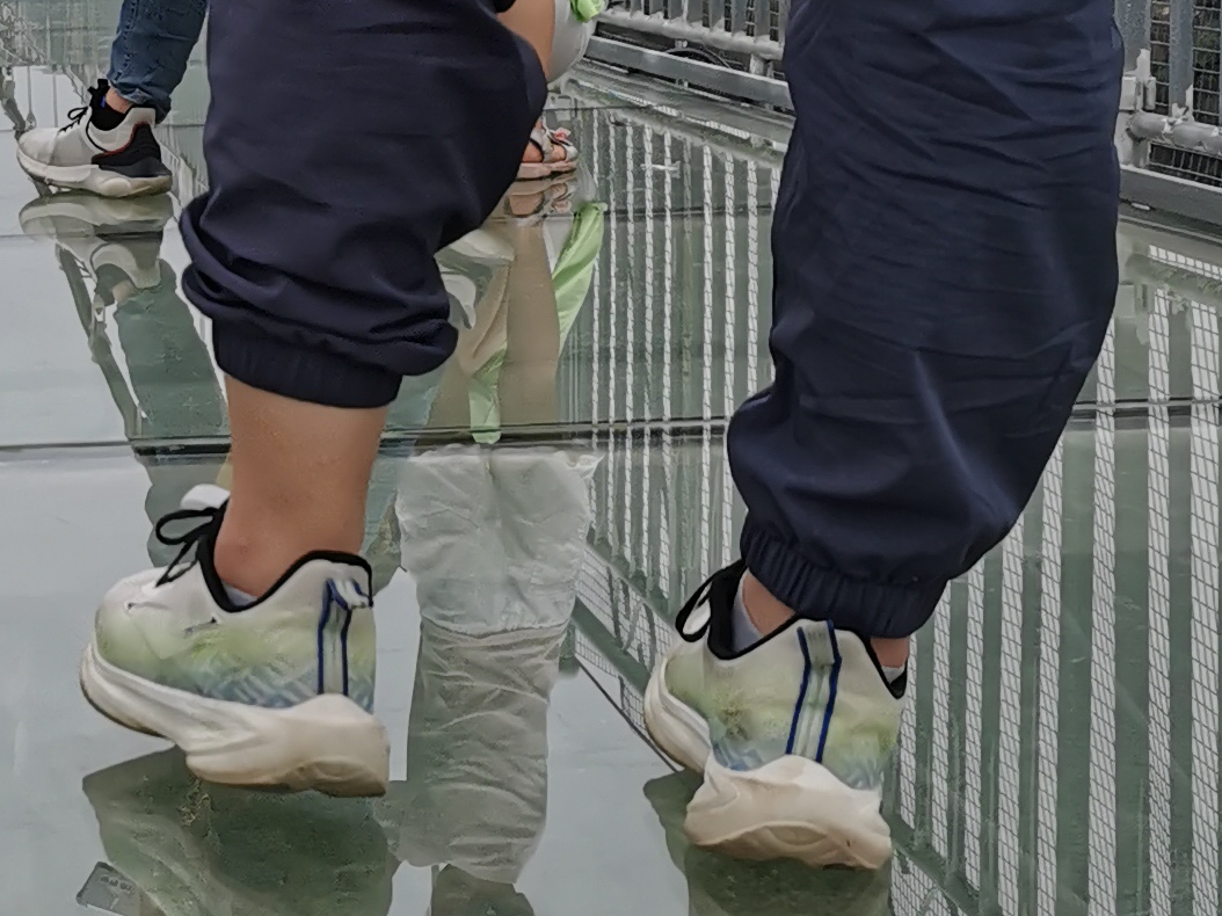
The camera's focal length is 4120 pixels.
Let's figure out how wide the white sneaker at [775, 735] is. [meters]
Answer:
0.1 m
